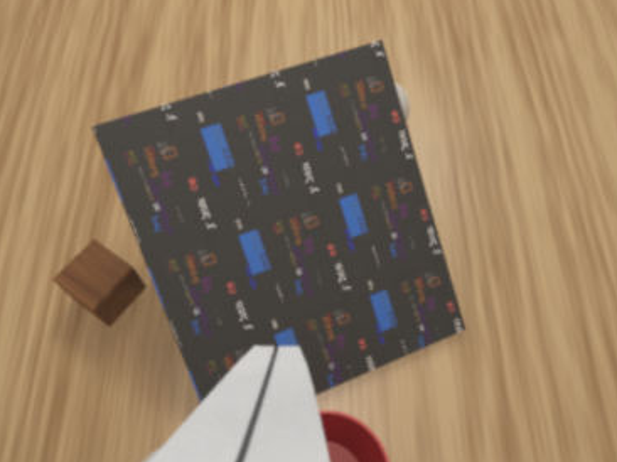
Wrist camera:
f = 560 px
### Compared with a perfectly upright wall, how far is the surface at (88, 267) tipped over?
90 deg

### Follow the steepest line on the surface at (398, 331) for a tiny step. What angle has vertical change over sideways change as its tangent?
35 deg

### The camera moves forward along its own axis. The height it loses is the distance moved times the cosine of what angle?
27 deg

